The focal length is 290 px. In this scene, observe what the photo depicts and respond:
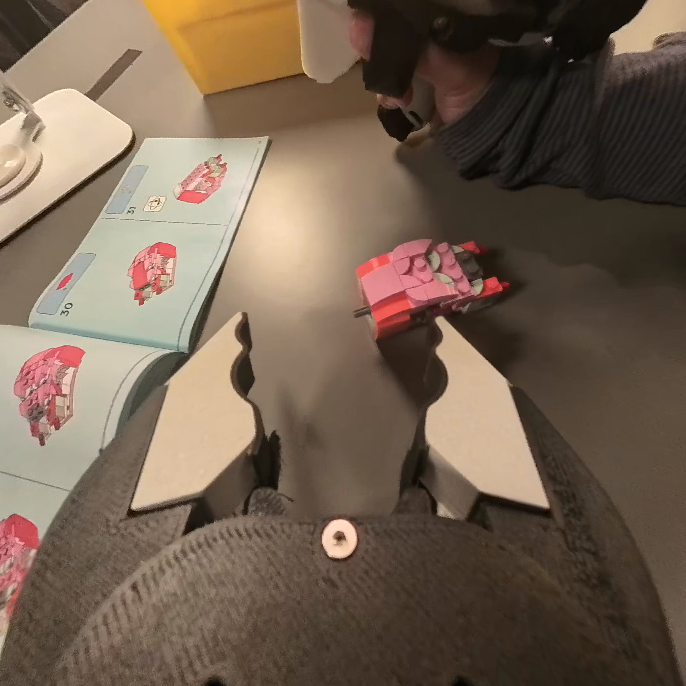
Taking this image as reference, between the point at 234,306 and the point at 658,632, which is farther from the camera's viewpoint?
the point at 234,306

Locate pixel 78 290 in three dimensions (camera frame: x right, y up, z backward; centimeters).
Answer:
(-19.0, 3.8, -20.7)

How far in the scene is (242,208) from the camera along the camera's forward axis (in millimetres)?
222

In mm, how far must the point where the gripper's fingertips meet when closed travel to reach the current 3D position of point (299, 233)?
90

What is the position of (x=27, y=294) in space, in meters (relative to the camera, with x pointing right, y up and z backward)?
(-0.238, 0.036, -0.217)

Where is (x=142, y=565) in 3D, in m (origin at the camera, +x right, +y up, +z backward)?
(-0.035, -0.039, -0.050)

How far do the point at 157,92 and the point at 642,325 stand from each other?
454 millimetres

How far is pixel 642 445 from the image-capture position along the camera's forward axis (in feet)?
0.44

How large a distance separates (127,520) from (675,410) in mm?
219

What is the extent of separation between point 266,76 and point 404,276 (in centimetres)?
27.9

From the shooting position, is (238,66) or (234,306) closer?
(234,306)

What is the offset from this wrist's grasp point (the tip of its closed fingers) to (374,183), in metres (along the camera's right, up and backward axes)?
(0.024, 0.105, -0.063)

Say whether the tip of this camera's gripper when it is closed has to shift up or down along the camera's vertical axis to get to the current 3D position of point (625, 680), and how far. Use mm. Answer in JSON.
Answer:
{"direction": "down", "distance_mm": 59}

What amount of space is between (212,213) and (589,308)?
0.26 metres

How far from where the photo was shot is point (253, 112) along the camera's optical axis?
265 millimetres

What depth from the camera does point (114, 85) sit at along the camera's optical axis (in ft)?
1.03

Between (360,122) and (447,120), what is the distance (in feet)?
0.31

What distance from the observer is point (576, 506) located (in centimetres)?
5.9

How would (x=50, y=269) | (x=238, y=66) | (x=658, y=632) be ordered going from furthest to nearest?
(x=238, y=66) → (x=50, y=269) → (x=658, y=632)

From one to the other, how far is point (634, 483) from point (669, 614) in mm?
47

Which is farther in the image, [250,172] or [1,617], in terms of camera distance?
[250,172]

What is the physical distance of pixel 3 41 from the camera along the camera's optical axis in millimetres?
1976

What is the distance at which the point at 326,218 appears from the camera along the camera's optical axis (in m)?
0.21

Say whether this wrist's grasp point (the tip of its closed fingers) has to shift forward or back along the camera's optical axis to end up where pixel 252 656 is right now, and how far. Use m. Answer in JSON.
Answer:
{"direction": "back", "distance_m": 0.114}

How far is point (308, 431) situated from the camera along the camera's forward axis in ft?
0.51

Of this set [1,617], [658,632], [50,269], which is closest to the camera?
[658,632]

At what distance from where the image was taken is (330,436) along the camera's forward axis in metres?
0.15
